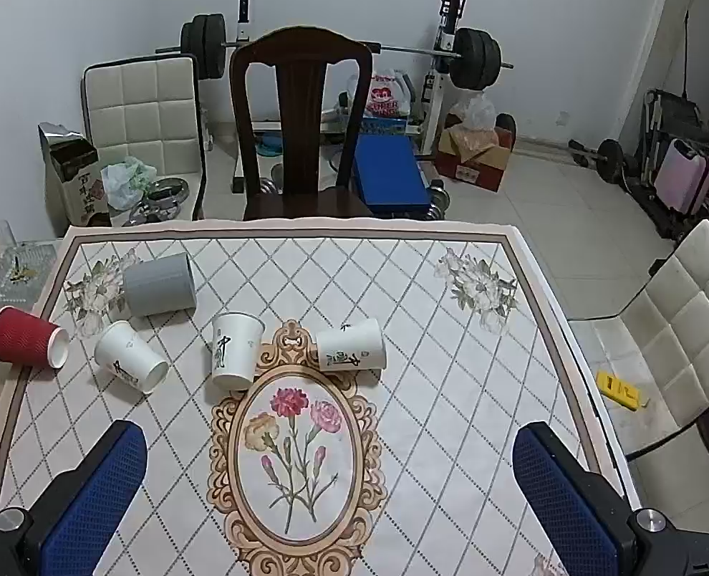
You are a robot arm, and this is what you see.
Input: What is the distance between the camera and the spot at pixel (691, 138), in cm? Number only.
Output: 223.9
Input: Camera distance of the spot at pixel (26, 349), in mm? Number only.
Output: 491
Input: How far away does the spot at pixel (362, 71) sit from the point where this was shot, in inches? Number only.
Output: 47.6
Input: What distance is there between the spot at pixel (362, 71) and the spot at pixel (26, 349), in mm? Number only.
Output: 1134
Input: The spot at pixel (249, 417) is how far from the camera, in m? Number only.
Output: 0.538
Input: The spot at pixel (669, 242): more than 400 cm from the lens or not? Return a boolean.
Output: false
